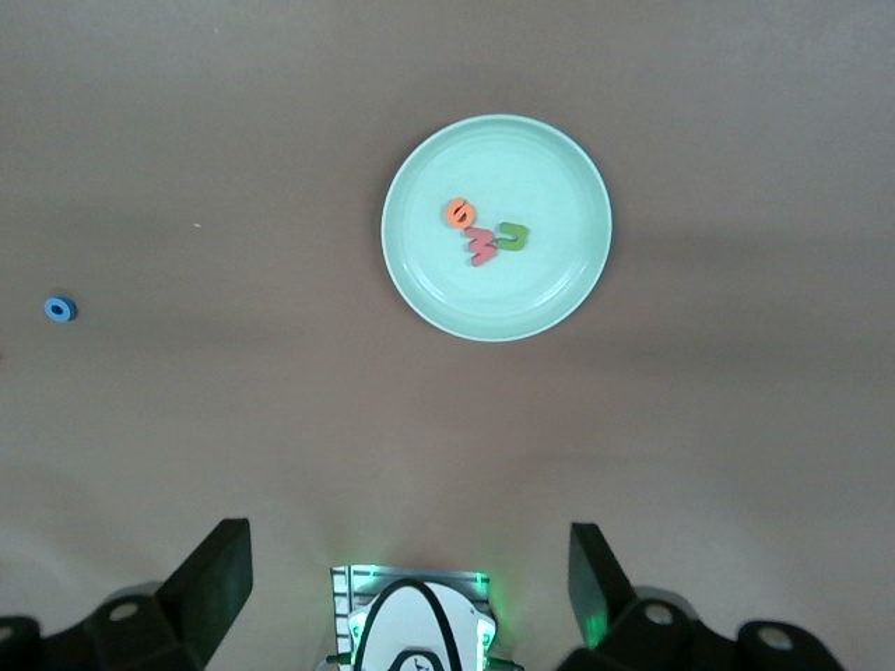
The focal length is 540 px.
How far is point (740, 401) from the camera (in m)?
0.555
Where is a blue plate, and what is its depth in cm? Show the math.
Position in the image: (523, 174)
Opposite edges: (382, 227), (610, 227)
Size in the image = 610 - 382 = 228 px
True size ≈ 19.6 cm
Distance = focal length · true size / size in the image = 540 · 19.6 / 228 = 46.4 cm
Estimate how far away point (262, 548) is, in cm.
65.6
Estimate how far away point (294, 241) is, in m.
0.499
